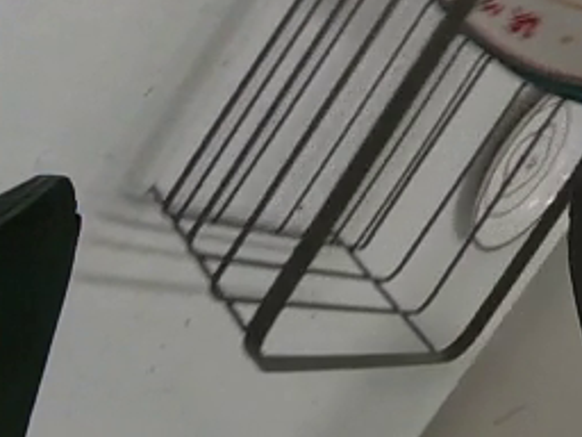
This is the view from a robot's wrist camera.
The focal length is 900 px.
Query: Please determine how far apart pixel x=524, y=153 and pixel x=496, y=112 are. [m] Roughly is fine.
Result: 0.10m
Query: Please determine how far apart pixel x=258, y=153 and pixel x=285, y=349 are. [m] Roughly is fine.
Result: 0.22m
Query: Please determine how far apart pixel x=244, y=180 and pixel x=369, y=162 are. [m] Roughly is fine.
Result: 0.16m
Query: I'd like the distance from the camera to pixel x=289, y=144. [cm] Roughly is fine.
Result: 52cm
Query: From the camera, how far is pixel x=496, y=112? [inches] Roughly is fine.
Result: 27in
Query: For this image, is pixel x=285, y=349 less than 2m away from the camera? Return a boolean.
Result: true
